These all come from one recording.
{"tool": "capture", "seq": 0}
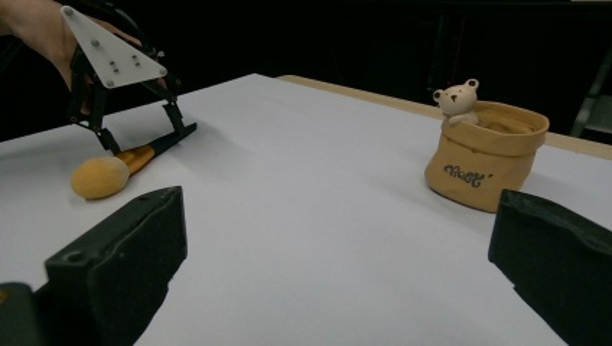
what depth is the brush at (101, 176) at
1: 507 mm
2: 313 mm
2
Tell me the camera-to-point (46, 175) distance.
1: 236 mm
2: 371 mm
2
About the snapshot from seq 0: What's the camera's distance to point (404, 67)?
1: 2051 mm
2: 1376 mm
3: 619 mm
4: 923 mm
2
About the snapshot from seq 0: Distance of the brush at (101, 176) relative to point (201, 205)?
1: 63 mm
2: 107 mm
2
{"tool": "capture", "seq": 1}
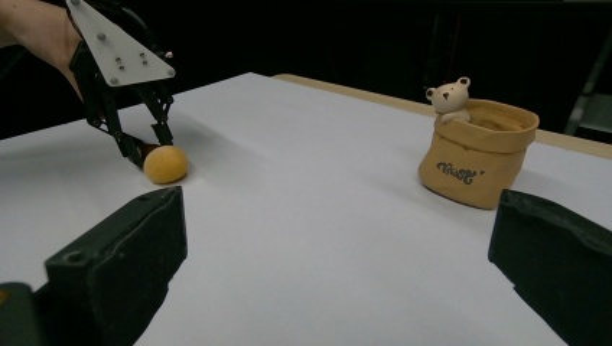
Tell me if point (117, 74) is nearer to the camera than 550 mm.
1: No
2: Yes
2
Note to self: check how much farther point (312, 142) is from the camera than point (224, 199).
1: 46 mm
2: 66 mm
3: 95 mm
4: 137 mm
3
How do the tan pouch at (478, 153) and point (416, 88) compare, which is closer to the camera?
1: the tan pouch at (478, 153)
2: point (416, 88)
1
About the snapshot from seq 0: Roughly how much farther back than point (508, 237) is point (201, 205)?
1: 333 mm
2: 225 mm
2
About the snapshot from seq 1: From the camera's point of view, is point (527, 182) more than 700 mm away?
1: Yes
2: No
2
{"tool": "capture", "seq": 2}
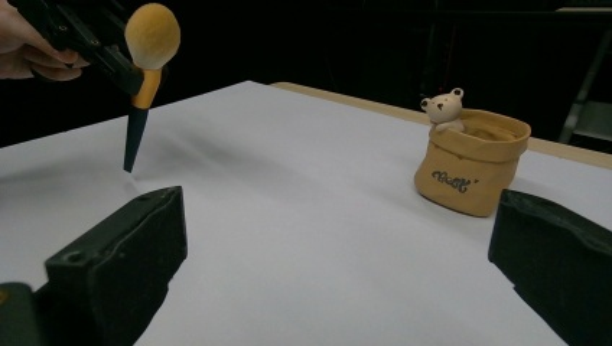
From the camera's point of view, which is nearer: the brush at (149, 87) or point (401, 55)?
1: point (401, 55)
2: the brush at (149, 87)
2
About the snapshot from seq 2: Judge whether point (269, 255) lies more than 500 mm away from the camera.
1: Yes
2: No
2
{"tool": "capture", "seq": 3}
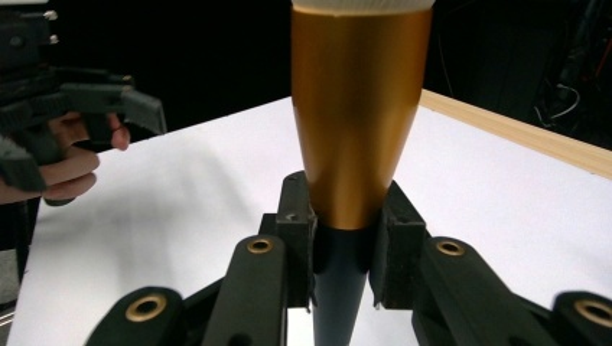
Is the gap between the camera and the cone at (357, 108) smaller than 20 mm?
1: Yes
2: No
2
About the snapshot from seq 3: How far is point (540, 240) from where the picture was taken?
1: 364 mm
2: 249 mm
2
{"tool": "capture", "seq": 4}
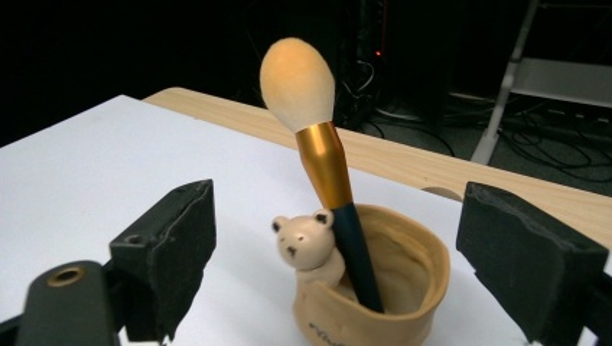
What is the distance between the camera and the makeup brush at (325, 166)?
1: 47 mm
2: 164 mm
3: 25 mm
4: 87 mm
2
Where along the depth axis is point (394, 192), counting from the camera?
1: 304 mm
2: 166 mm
1
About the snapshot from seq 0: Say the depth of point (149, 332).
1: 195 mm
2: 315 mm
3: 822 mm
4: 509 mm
1
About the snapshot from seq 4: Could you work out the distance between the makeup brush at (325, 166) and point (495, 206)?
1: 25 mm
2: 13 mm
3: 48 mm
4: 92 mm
4
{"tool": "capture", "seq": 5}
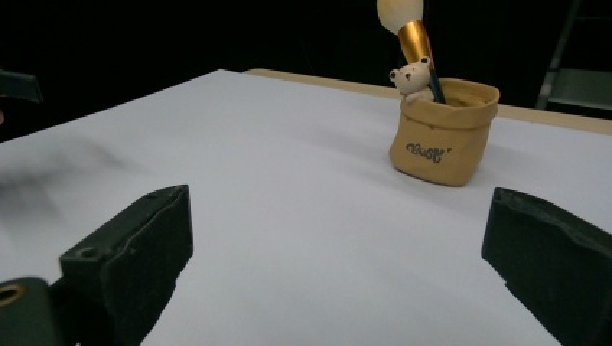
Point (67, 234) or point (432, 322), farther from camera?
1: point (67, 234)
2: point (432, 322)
1
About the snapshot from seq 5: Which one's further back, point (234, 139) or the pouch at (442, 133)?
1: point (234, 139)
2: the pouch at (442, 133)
1
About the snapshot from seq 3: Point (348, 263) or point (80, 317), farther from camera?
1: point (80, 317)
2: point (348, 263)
1
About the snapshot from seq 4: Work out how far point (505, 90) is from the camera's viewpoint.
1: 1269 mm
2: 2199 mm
1
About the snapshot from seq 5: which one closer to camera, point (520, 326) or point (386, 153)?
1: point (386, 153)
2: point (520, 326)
2
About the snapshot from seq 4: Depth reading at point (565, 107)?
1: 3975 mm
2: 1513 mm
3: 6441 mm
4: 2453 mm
2
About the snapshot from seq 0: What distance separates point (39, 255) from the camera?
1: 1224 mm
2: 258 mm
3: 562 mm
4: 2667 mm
2
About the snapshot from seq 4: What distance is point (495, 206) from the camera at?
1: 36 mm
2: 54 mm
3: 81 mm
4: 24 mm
3
